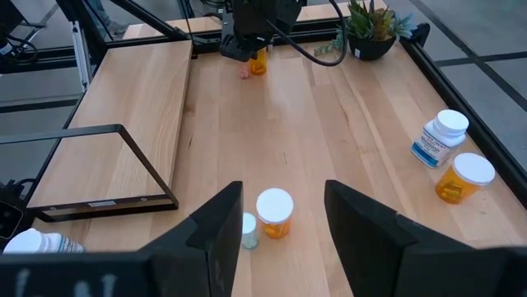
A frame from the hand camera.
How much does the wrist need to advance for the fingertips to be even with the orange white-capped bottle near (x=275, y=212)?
Approx. 6.8 in.
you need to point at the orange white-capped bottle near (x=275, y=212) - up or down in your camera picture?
Down.
